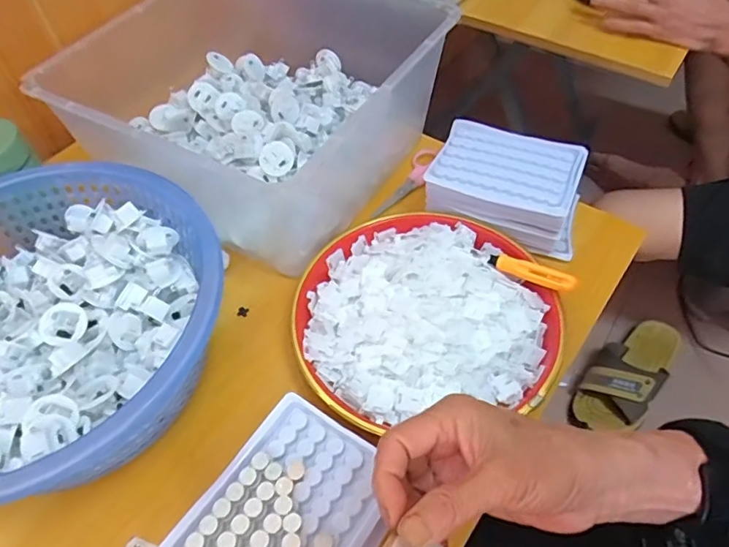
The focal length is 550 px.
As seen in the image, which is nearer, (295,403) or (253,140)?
(295,403)

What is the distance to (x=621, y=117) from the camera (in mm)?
1359

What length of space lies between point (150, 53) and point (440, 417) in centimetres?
60.4

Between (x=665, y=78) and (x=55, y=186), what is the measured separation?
72.4 cm

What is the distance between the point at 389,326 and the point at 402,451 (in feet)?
0.556

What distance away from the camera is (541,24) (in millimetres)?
738

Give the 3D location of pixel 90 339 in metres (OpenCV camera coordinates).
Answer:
(-0.210, 0.051, 0.418)

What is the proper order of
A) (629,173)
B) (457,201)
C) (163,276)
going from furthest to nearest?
(629,173) → (457,201) → (163,276)

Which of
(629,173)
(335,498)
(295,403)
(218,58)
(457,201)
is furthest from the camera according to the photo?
(629,173)

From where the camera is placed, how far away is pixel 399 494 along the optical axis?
26.3cm

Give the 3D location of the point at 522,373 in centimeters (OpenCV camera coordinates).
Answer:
(12.4, 7.8, 42.8)

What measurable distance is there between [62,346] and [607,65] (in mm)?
720

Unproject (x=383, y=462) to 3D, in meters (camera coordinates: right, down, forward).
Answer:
(0.010, 0.094, 0.270)

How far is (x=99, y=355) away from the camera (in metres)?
0.405

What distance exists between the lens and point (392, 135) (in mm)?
592

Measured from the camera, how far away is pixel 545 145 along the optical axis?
52.4 centimetres

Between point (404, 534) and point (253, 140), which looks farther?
point (253, 140)

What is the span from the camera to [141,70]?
682 mm

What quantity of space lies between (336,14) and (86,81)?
0.313 metres

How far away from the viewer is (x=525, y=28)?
741mm

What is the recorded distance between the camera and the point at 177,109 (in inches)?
23.23

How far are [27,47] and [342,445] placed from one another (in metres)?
0.553

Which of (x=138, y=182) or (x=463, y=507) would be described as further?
(x=138, y=182)
